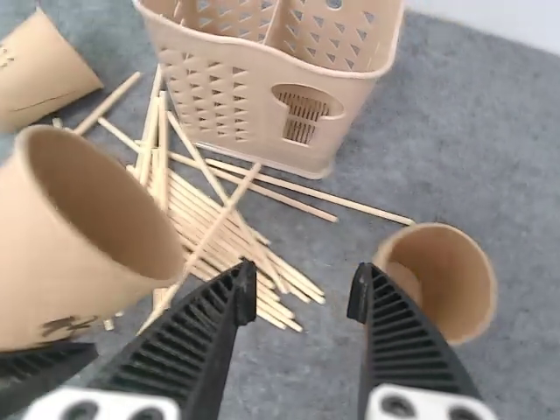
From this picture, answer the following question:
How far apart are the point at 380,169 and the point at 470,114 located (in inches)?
4.71

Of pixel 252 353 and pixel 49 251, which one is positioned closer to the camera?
pixel 49 251

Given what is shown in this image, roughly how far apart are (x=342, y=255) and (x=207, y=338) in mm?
258

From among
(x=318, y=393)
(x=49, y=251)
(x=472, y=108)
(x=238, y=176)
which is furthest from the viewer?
(x=472, y=108)

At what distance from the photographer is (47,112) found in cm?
33.7

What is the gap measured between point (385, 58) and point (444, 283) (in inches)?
6.61

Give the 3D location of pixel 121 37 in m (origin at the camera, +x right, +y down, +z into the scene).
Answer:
(-0.164, -0.170, 0.388)

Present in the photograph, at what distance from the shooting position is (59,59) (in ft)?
1.01

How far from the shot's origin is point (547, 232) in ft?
1.24

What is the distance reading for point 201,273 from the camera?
0.33 metres

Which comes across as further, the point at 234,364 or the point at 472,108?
the point at 472,108

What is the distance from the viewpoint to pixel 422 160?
1.261 feet

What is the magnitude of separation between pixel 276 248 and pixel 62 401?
274 millimetres

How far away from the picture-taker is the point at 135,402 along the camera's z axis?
72 mm

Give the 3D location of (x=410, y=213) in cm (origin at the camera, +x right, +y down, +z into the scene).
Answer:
(11.3, 0.2, 36.7)

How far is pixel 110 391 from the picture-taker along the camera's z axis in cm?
7.6

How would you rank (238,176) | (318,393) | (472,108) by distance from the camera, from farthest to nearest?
(472,108) > (238,176) > (318,393)

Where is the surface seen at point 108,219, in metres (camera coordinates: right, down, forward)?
(-0.076, 0.004, 0.168)

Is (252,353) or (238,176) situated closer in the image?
(252,353)

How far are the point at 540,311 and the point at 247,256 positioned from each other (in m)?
0.27

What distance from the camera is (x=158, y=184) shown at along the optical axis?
0.34m

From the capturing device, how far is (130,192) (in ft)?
0.55

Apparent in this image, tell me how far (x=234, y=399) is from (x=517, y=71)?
43.4 centimetres
